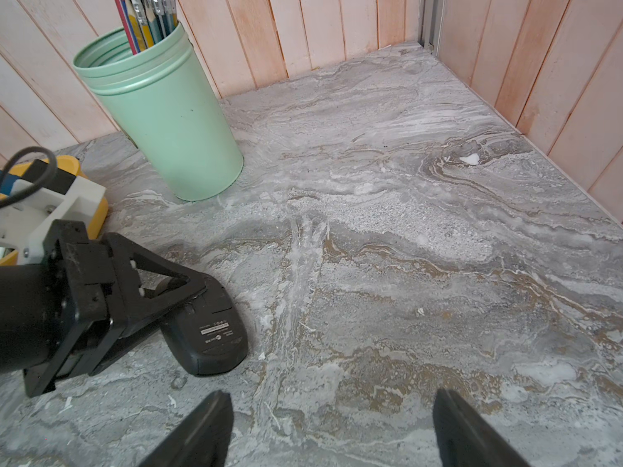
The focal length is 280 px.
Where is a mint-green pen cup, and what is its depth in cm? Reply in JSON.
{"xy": [153, 89], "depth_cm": 27.2}
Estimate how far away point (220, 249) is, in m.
0.322
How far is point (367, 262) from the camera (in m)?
0.282
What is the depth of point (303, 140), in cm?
41.1
